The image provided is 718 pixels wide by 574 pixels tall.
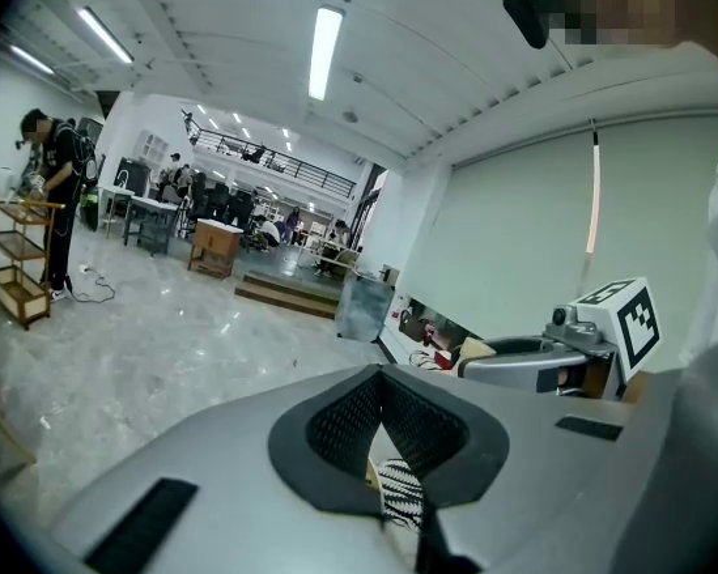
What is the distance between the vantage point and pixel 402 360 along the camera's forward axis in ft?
6.449

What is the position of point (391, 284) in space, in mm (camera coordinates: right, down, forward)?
(416, -31, 2493)

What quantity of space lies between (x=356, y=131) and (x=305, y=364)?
331.8 centimetres

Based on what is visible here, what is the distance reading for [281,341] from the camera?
186.3cm

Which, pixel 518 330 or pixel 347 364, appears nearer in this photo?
pixel 518 330

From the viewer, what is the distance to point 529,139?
3.664 feet

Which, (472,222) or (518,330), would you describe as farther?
(472,222)

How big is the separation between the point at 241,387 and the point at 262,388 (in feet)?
0.453

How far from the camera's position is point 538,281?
1055mm

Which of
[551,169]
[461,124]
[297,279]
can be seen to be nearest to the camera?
[551,169]

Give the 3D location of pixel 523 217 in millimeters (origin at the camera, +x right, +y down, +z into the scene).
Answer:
(1305, -534, 1205)

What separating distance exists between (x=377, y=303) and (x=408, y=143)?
2.461 meters

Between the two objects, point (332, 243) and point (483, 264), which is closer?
point (483, 264)

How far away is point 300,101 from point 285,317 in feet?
9.644

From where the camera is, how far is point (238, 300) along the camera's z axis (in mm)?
2306

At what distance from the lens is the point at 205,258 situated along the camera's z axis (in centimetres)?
268.4

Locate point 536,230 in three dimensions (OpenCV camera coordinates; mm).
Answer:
(1311, -396, 1094)

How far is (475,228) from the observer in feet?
5.494

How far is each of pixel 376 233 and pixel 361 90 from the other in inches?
91.18

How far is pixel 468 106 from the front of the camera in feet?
4.504

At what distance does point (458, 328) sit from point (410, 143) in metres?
2.716

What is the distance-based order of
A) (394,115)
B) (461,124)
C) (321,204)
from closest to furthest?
(461,124) < (394,115) < (321,204)

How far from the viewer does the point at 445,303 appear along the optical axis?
1848 millimetres
